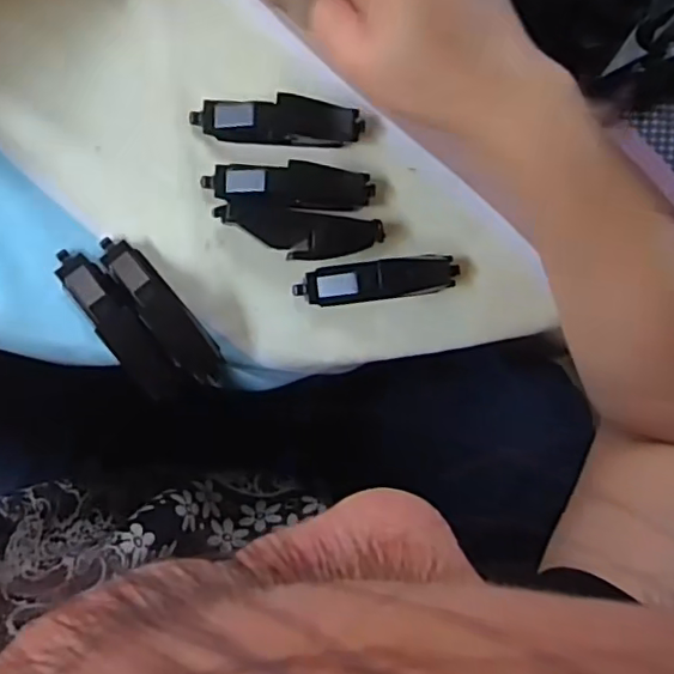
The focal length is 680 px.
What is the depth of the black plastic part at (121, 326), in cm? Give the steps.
Opposite edges: (63, 252), (173, 398)
Physical span: about 8.3 cm
Apparent span = sqrt((173 - 63)^2 + (398 - 252)^2) = 183 px
Distance = focal length * physical span / apparent span = 680 * 8.3 / 183 = 30.8 cm
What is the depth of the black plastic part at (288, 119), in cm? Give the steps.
Opposite edges: (190, 115), (365, 123)
Physical span: about 8.3 cm
Apparent span = sqrt((365 - 190)^2 + (123 - 115)^2) = 175 px
Distance = focal length * physical span / apparent span = 680 * 8.3 / 175 = 32.3 cm
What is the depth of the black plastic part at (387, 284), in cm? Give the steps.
Opposite edges: (292, 291), (461, 269)
Physical span: about 8.2 cm
Apparent span = sqrt((461 - 292)^2 + (291 - 269)^2) = 170 px
Distance = focal length * physical span / apparent span = 680 * 8.2 / 170 = 32.8 cm
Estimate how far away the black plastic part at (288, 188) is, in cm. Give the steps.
Opposite edges: (201, 177), (373, 196)
Physical span: about 8.2 cm
Apparent span = sqrt((373 - 201)^2 + (196 - 177)^2) = 173 px
Distance = focal length * physical span / apparent span = 680 * 8.2 / 173 = 32.2 cm
